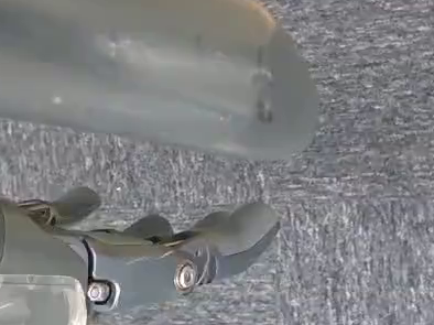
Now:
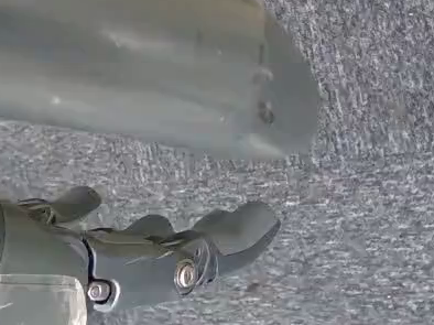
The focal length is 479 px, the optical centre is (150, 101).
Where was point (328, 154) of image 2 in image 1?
[169, 201]
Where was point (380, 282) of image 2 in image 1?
[200, 314]
